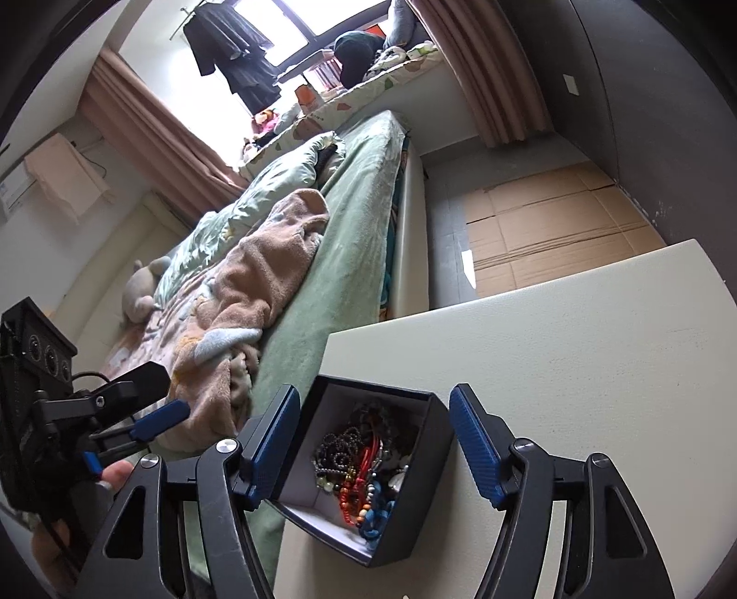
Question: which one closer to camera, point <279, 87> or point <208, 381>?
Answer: point <208, 381>

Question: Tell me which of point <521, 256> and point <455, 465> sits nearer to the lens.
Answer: point <455, 465>

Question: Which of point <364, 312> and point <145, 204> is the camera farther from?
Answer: point <145, 204>

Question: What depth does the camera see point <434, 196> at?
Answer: 1.25 m

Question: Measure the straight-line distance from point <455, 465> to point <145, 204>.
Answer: 2.59 m

